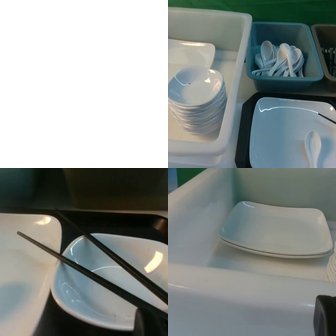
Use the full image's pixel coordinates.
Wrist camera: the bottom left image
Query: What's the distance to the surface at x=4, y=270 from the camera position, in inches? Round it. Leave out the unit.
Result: 12
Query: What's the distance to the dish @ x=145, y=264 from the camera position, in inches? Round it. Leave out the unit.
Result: 12
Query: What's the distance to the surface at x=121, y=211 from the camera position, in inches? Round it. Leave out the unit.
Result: 16
